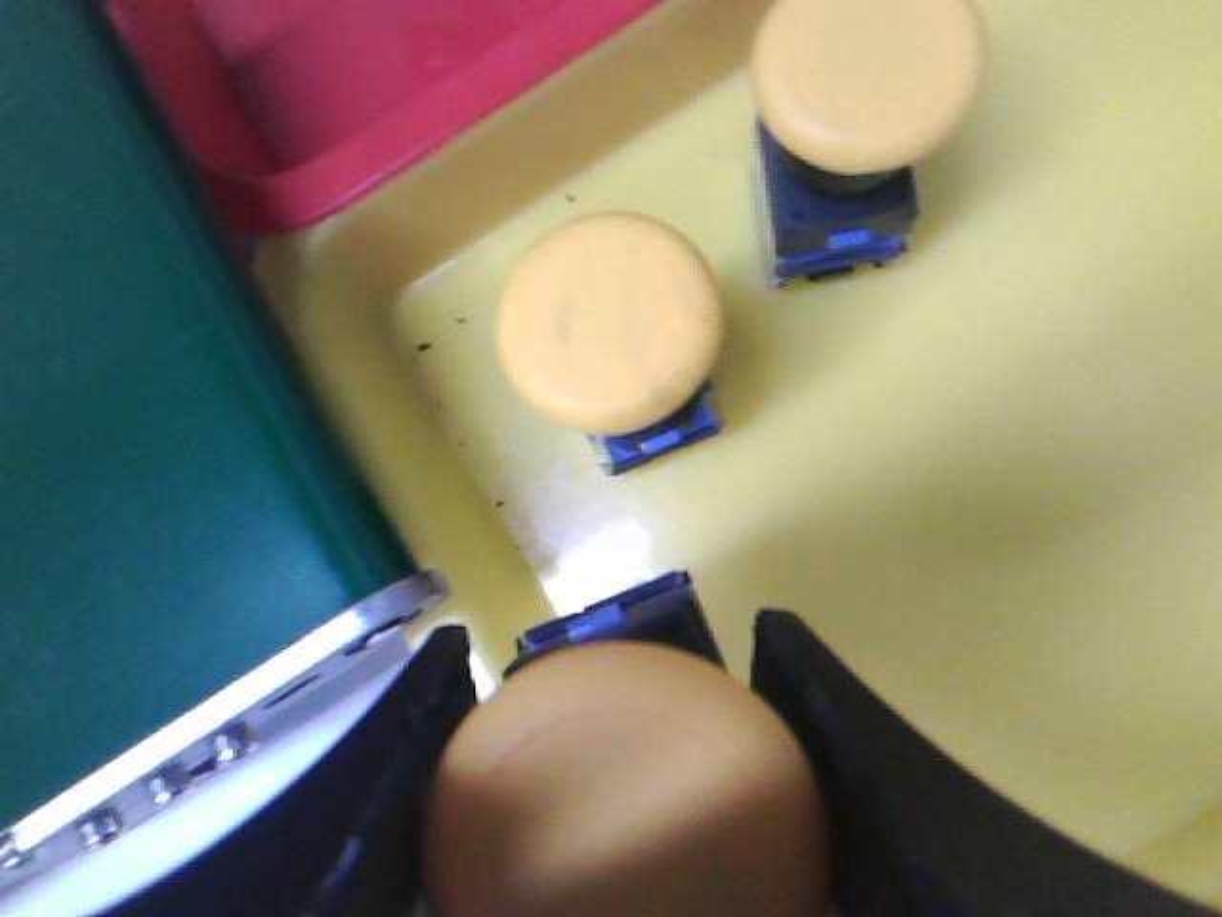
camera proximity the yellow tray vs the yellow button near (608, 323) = The yellow button.
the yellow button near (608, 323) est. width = 3.8 cm.
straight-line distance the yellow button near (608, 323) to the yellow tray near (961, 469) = 10.6 cm.
